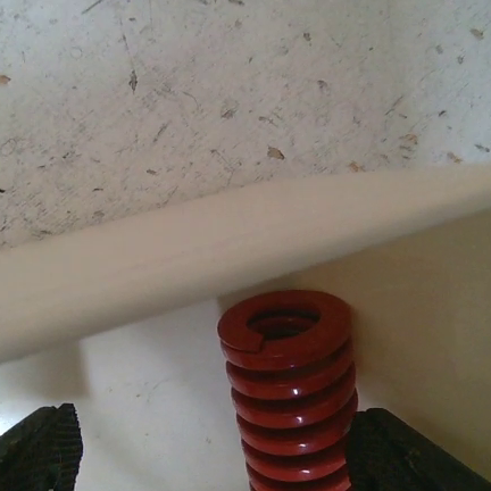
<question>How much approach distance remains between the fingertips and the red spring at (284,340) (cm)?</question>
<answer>About 0.6 cm along the axis.</answer>
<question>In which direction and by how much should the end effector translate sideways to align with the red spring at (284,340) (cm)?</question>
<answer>I'd say 1.4 cm right.</answer>
